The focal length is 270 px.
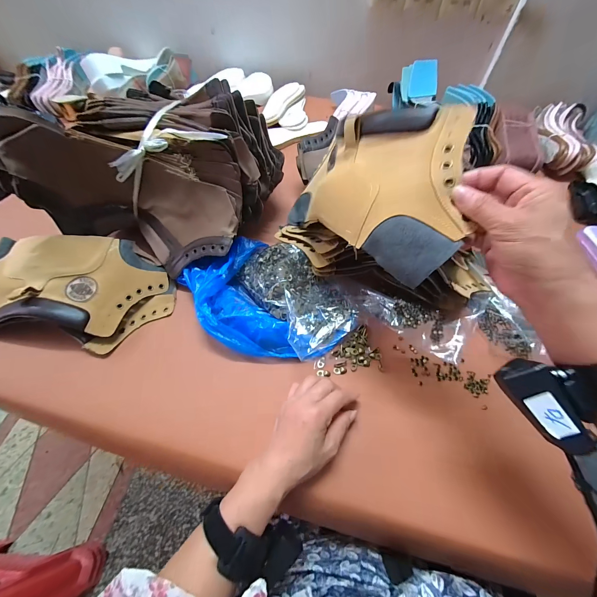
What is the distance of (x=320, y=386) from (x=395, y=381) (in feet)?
0.382

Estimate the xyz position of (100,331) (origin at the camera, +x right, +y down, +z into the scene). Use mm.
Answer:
(-279, 46, 376)

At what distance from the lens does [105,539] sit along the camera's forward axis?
880mm

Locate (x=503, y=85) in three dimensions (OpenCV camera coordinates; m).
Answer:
(0.543, -0.563, 0.706)

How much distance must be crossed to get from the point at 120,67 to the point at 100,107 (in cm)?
57.2

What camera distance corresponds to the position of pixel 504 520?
0.282m

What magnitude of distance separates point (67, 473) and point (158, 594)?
1198mm

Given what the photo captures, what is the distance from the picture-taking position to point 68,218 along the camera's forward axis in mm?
418

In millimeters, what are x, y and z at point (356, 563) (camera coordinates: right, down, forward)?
(66, 301, 303)

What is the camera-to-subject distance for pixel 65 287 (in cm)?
38.7

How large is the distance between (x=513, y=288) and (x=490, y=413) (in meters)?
0.209

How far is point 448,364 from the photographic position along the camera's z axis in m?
0.377

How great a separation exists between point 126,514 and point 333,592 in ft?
3.383

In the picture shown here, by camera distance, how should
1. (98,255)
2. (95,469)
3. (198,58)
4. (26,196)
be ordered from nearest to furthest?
(26,196) < (98,255) < (198,58) < (95,469)

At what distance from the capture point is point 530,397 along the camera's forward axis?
20.7cm

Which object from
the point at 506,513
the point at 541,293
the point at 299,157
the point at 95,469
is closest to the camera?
the point at 541,293

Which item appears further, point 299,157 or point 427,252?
point 299,157

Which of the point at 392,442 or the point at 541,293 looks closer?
the point at 541,293

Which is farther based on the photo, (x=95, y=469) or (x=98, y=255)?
(x=95, y=469)

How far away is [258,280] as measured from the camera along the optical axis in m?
0.411

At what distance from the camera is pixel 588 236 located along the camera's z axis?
0.481 metres

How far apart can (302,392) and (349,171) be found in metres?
0.259

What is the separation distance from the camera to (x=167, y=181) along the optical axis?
402 millimetres
